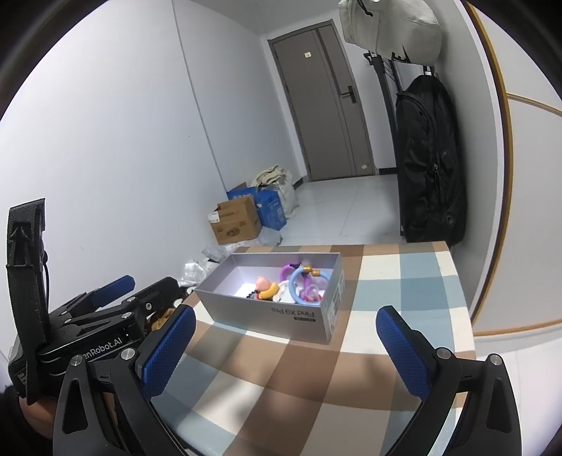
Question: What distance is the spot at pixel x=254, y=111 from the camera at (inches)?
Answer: 69.3 in

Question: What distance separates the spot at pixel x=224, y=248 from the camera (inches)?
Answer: 48.7 in

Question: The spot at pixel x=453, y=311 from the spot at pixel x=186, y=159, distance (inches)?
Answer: 54.4 in

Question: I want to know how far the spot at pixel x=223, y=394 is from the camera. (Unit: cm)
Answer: 18.7 cm

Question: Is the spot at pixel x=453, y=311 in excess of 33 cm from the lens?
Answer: no

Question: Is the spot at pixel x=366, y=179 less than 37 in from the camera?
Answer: no

